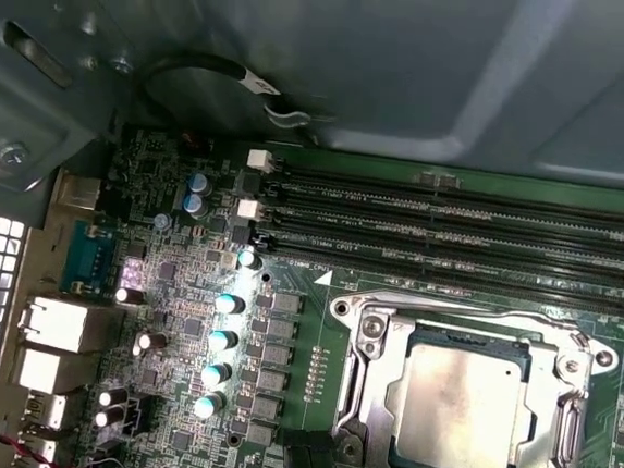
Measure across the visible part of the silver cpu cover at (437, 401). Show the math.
Physical size ≈ 8.3 cm
Edges: (341, 388), (583, 422)
Apparent size = √((583 - 341)² + (422 - 388)²) = 244 px
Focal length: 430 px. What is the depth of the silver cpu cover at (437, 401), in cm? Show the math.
Distance from the camera = focal length · physical size / apparent size = 430 · 8.3 / 244 = 14.6 cm
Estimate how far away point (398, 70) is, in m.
0.123
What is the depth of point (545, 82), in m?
0.109
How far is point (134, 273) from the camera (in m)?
0.187
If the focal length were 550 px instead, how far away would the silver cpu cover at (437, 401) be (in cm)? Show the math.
Distance from the camera = focal length · physical size / apparent size = 550 · 8.3 / 244 = 18.7 cm
